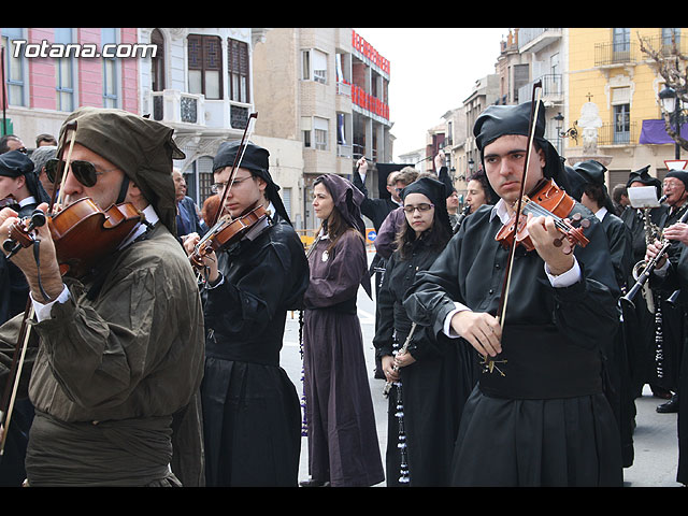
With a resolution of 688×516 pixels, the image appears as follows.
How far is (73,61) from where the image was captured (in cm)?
1948

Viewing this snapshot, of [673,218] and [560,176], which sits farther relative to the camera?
[673,218]

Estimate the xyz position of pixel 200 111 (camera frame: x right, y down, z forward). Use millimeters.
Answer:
(-4714, -4820, 25656)

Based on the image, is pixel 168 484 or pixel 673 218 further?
pixel 673 218

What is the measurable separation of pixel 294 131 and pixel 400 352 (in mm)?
35314

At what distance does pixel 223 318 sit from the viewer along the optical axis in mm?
3936

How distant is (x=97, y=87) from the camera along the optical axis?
2053 cm

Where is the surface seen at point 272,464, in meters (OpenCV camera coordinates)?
(-0.38, 1.09, 4.10)

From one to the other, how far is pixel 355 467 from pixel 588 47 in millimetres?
37314

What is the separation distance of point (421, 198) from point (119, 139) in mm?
3065

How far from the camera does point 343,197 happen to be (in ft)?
18.9

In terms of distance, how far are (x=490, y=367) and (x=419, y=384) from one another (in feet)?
6.67

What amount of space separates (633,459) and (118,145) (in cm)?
473

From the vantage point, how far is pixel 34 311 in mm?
2162

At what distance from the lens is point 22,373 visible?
104 inches

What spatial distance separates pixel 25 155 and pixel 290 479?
8.62ft

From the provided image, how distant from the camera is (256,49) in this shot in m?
39.7

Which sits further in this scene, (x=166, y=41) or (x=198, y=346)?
(x=166, y=41)

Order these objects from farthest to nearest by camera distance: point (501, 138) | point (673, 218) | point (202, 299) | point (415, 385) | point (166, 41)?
point (166, 41) > point (673, 218) > point (415, 385) > point (202, 299) > point (501, 138)

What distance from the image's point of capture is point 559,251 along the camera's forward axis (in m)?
2.56

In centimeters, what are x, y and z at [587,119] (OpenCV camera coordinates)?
(1190, -675, 3819)

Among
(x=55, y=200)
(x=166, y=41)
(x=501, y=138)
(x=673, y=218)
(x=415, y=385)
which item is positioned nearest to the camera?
(x=55, y=200)

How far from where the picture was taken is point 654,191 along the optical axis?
723 centimetres
